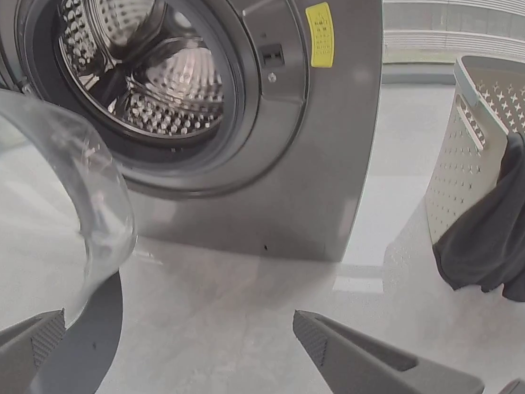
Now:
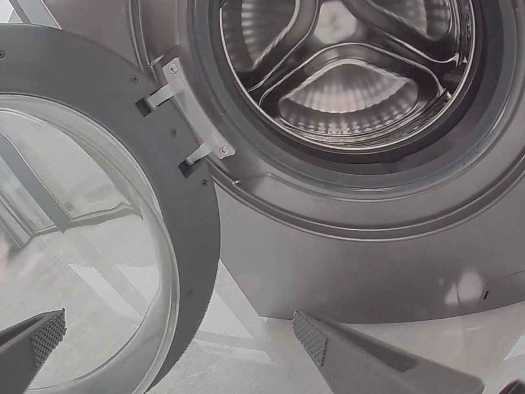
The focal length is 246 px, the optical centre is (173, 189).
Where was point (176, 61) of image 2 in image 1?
[28, 86]
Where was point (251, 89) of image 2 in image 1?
[122, 63]
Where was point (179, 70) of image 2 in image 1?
[32, 92]
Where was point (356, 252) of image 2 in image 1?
[158, 202]
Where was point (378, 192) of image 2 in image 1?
[154, 174]
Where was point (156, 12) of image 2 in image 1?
[9, 60]
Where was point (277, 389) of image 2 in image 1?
[132, 282]
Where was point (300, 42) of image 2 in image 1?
[157, 31]
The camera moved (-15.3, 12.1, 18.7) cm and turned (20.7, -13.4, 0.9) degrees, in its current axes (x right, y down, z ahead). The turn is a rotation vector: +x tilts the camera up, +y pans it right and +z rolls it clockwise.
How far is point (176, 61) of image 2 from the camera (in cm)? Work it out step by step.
Same point in image 1: (28, 86)
Lens distortion: too large to triangulate
Depth ≈ 25.2 cm
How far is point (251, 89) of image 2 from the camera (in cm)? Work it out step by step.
Same point in image 1: (122, 63)
Lens distortion: too large to triangulate
Depth ≈ 49.7 cm
